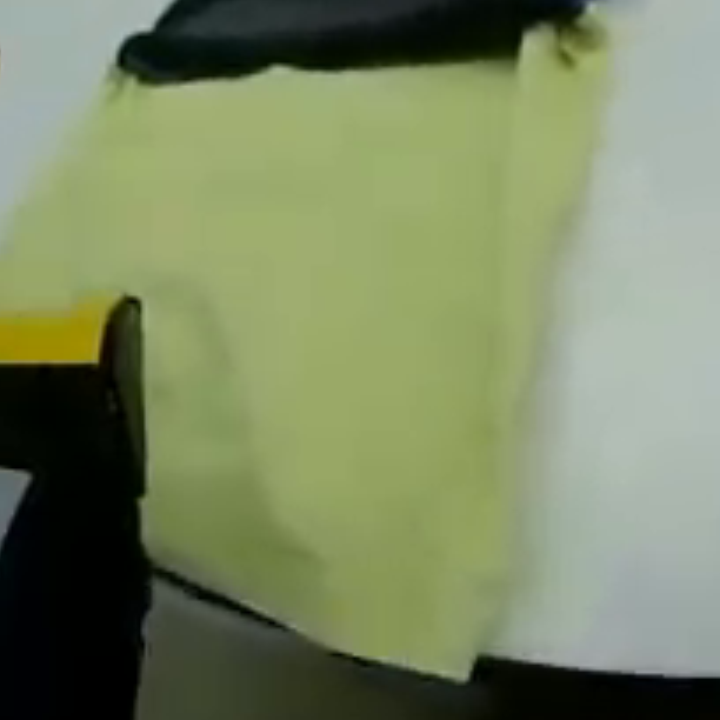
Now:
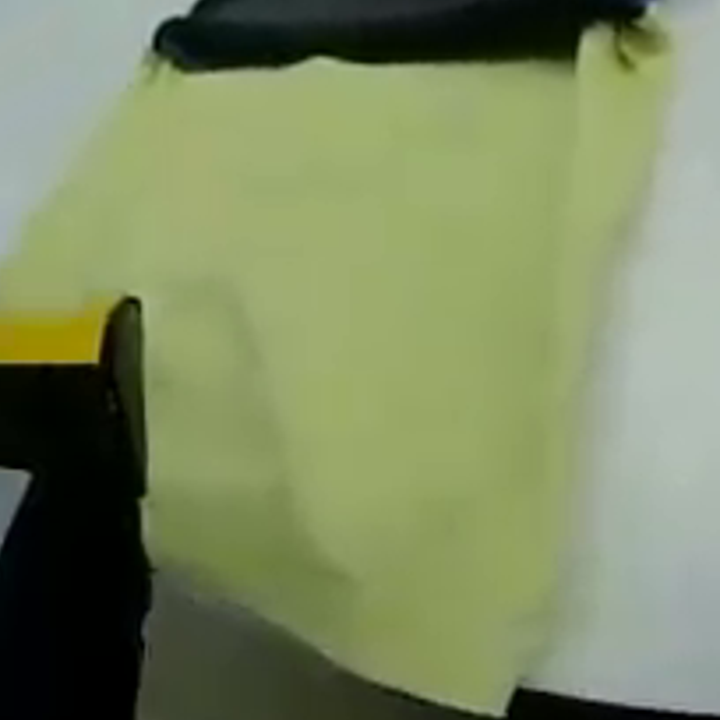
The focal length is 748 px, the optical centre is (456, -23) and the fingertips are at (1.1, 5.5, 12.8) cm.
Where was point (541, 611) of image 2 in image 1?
[498, 588]
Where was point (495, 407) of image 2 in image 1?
[449, 395]
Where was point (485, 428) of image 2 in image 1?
[439, 415]
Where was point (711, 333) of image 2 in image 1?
[655, 325]
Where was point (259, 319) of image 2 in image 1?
[228, 320]
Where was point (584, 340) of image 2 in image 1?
[531, 337]
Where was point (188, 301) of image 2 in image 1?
[159, 302]
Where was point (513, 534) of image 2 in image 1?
[468, 516]
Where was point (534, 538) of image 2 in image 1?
[489, 523]
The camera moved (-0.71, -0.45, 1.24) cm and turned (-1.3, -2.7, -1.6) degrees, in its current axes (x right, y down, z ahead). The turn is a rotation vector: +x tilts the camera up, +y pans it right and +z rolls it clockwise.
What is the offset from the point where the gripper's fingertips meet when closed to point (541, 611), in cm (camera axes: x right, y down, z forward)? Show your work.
Same point in image 1: (498, 588)
Lens distortion: too large to triangulate
Depth ~ 13.0 cm
Right of the camera ~ 2.0 cm
Down from the camera ~ 15.2 cm
Offset = (right, down, depth) - fingertips = (2.0, 15.2, 13.0) - (1.1, 5.5, 12.8) = (0.9, 9.7, 0.2) cm
Between the fingers? no
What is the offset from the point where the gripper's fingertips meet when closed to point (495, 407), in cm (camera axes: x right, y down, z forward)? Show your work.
Same point in image 1: (449, 395)
Lens distortion: too large to triangulate
Depth ~ 18.3 cm
Right of the camera ~ 1.1 cm
Down from the camera ~ 12.0 cm
Offset = (right, down, depth) - fingertips = (1.1, 12.0, 18.3) - (1.1, 5.5, 12.8) = (0.0, 6.5, 5.5) cm
Between the fingers? no
